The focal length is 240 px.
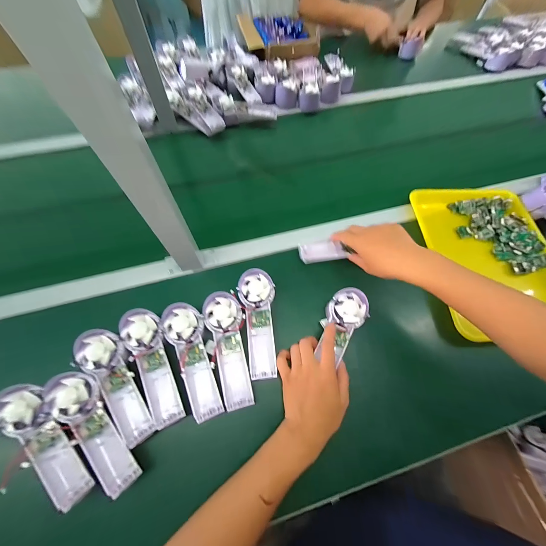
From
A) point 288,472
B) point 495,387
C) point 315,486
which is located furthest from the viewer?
point 315,486

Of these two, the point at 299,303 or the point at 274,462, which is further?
the point at 299,303

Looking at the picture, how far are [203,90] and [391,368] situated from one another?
0.854 meters

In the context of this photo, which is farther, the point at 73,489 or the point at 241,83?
the point at 241,83

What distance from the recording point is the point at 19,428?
1.039 ft

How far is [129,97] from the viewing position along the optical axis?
0.658 meters

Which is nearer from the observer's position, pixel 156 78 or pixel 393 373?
pixel 393 373

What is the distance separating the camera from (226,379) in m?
0.372

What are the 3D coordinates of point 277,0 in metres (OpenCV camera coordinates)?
(0.015, -0.949, 0.830)

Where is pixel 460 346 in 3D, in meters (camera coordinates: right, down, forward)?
(0.327, 0.127, 0.414)

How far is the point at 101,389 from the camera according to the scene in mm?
346

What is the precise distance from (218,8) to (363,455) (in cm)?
144.0

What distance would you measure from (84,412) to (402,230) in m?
0.542

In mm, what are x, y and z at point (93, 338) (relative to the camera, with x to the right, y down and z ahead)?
(-279, 102, 369)

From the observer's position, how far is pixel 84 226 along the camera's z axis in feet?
1.189

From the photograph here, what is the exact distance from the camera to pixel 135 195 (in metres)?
0.288

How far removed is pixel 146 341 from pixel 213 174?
693 millimetres

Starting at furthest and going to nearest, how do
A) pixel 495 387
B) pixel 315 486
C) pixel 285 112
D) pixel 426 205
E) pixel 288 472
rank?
pixel 285 112, pixel 426 205, pixel 315 486, pixel 495 387, pixel 288 472

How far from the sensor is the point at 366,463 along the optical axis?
1.483 ft

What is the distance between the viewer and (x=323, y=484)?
0.449m

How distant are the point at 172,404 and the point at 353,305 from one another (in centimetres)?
31.9

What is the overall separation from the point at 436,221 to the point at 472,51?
82.5 centimetres

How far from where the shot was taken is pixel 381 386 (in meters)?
0.492
